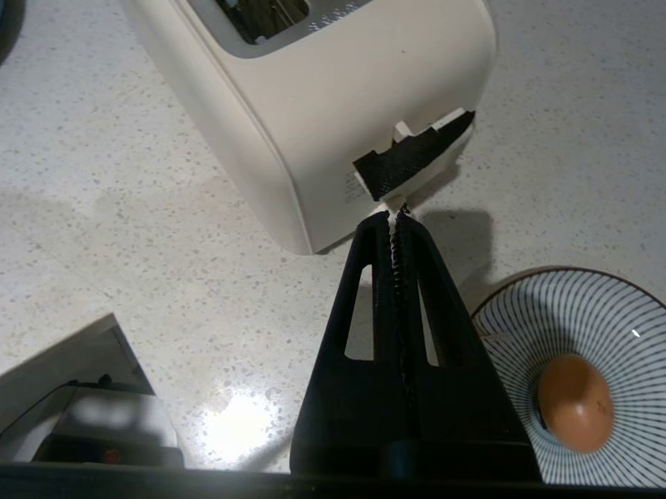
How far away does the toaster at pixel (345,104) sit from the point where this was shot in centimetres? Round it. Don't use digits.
Seventeen centimetres
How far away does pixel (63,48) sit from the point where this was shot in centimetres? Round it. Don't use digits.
Thirty-five centimetres
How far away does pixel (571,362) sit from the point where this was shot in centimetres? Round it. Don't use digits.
Twenty-eight centimetres
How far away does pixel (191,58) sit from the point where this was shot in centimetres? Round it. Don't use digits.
Eighteen centimetres
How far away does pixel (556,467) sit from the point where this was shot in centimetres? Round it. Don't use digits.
Twenty-nine centimetres
